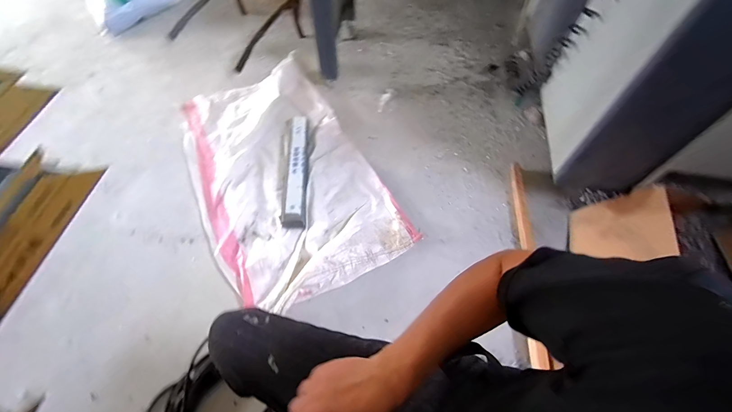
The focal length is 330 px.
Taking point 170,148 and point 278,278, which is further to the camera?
point 170,148

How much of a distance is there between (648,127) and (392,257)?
83.0cm

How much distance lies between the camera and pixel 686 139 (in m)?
0.926

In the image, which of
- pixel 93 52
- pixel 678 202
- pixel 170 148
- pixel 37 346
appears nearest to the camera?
pixel 37 346

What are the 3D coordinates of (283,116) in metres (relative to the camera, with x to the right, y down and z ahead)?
(-0.356, -0.385, 1.422)

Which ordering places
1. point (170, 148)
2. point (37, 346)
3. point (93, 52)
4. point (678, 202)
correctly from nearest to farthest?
point (37, 346) < point (678, 202) < point (170, 148) < point (93, 52)

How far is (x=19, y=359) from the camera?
0.927m

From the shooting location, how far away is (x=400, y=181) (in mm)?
1267

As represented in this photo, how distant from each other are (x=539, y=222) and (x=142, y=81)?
182.9 cm

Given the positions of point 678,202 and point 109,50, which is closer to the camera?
point 678,202

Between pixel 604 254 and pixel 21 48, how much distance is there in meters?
2.849

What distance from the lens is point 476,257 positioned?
3.584 feet

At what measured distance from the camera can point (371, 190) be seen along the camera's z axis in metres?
1.253

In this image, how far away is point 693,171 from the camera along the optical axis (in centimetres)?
101.3

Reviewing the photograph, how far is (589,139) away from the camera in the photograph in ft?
3.346

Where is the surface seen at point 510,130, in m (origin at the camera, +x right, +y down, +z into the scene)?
(0.617, -0.324, 1.416)

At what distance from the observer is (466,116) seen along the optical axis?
149.0cm

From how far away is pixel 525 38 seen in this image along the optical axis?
1.662m

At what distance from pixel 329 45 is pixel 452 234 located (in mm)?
933

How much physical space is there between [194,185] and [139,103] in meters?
0.545

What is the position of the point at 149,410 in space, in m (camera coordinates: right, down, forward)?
(-0.589, 0.557, 0.898)

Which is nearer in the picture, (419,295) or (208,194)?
(419,295)

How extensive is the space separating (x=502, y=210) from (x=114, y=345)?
4.365ft
